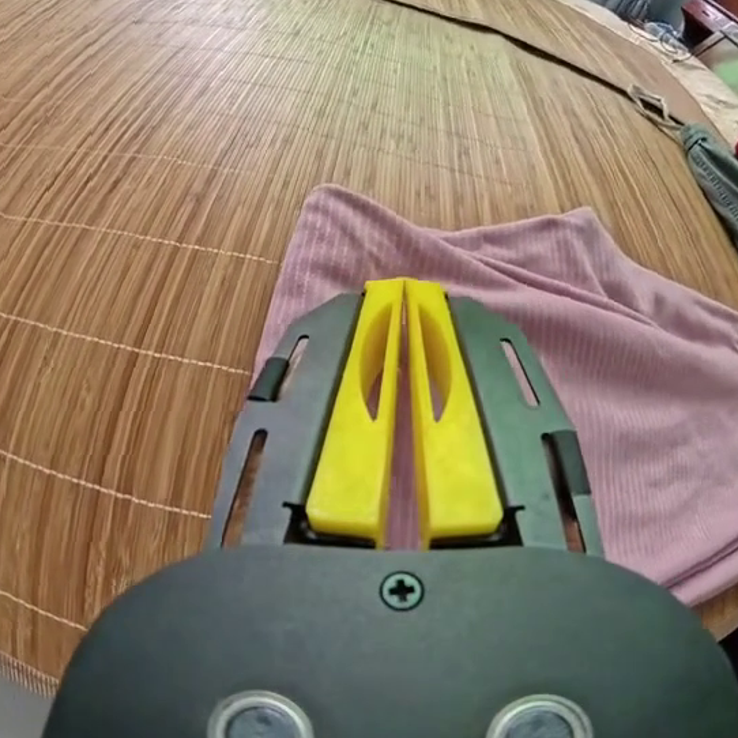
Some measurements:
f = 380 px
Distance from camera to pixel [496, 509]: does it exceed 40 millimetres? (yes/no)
yes

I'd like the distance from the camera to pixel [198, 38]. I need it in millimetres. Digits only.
301

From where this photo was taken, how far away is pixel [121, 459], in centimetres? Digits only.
17.1

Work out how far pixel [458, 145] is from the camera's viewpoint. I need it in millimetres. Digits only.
319

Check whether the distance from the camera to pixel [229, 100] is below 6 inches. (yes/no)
no

